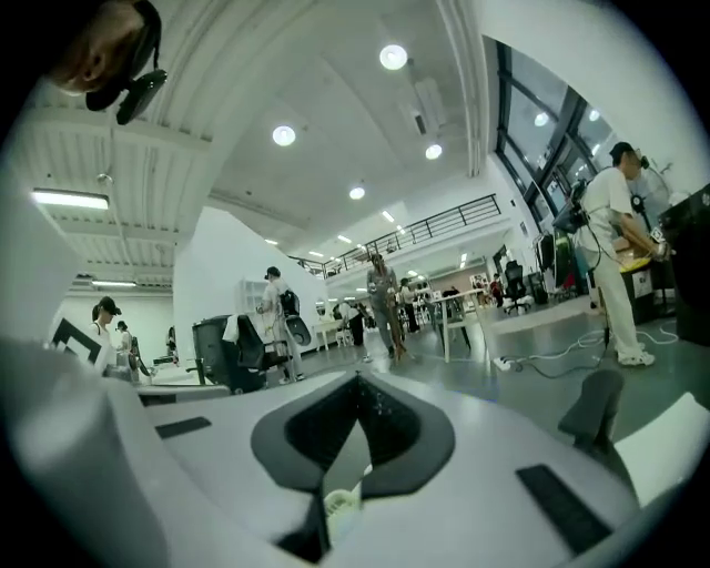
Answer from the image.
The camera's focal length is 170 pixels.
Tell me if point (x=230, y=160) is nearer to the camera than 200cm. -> no
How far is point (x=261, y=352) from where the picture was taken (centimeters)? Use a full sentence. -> The camera depth at point (x=261, y=352) is 152cm.
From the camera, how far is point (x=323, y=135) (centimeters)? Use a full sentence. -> Point (x=323, y=135) sits 372cm from the camera.
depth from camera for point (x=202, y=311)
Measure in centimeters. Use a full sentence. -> In camera coordinates, point (x=202, y=311) has a depth of 217cm.
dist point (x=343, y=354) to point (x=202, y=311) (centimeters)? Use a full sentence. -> The vector from point (x=343, y=354) to point (x=202, y=311) has a length of 283cm.
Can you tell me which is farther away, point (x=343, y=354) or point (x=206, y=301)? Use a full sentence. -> From the camera's viewpoint, the farther of point (x=343, y=354) and point (x=206, y=301) is point (x=343, y=354).
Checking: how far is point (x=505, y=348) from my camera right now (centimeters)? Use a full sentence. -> From the viewpoint of this photo, point (x=505, y=348) is 153cm away.
